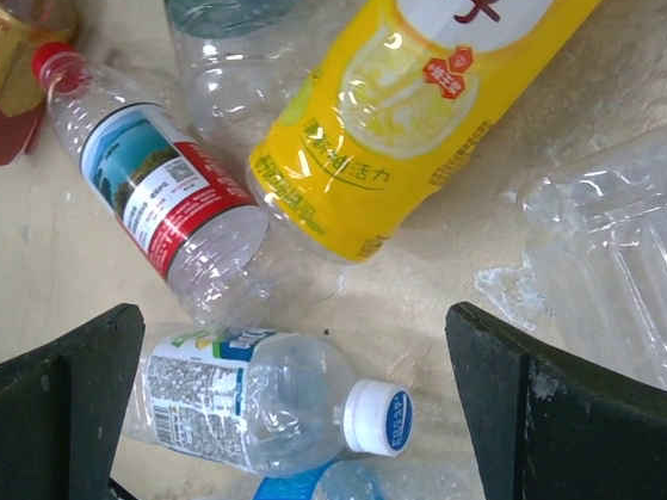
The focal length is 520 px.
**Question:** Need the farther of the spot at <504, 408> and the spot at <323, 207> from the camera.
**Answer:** The spot at <323, 207>

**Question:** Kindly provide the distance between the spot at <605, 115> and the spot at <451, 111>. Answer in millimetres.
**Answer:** About 66 millimeters

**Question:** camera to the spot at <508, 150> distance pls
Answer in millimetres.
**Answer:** About 215 millimeters

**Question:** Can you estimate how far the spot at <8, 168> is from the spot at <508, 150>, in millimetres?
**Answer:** About 432 millimeters

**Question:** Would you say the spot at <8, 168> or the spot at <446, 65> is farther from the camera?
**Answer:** The spot at <8, 168>

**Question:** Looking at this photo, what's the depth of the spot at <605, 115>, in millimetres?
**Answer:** About 195 millimeters

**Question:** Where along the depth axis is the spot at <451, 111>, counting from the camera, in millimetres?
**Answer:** About 170 millimeters

